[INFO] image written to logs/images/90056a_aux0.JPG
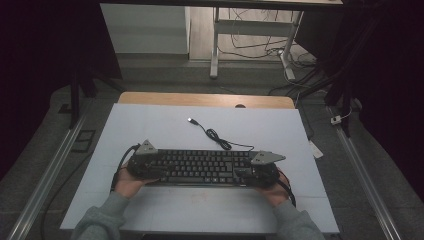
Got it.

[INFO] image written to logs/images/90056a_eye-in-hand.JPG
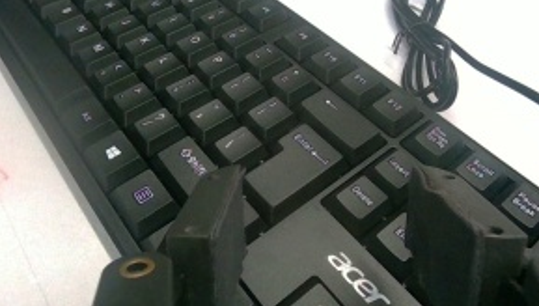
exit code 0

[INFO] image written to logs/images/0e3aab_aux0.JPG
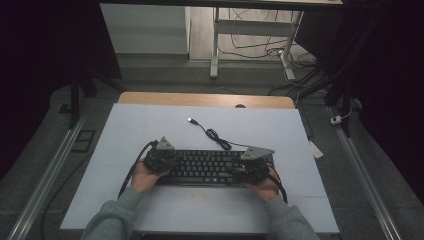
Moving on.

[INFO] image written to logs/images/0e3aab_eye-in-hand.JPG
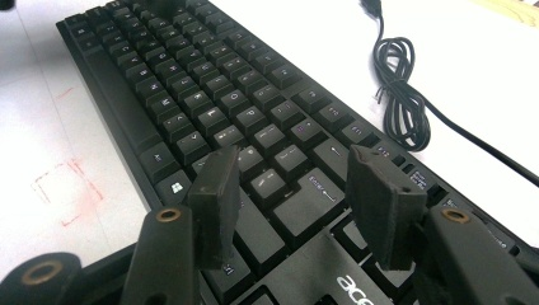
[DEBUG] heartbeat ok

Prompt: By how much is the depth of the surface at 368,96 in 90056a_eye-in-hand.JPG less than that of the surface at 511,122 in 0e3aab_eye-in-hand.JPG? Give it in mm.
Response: 28 millimetres

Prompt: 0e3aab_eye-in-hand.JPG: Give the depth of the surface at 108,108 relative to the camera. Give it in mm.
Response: 183 millimetres

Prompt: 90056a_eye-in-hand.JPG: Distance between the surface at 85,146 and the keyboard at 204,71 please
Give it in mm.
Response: 57 millimetres

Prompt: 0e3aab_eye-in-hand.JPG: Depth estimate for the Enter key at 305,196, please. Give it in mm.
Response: 135 millimetres

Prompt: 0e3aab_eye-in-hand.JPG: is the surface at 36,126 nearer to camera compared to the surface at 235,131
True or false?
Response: False

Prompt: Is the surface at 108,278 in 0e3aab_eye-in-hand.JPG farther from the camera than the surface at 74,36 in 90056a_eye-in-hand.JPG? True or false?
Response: False

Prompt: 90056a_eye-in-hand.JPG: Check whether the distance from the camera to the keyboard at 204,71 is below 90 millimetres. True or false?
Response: False

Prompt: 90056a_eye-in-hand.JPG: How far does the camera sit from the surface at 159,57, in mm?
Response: 187 millimetres

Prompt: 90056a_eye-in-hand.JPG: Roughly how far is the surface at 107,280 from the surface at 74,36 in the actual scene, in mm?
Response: 166 millimetres

